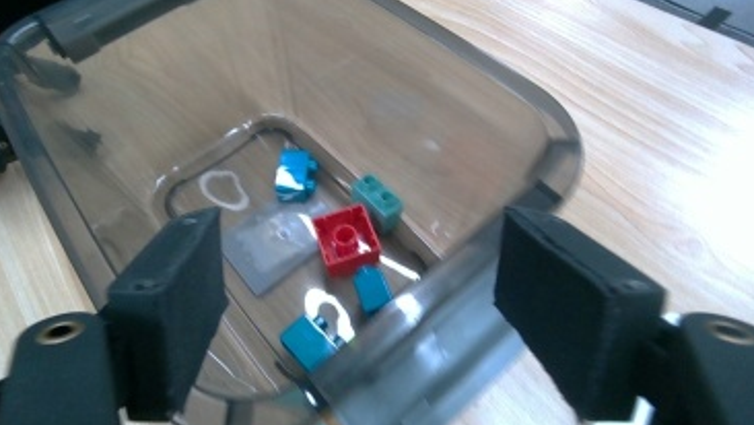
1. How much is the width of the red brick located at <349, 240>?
3.4 cm
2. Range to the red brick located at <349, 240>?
26.4 cm
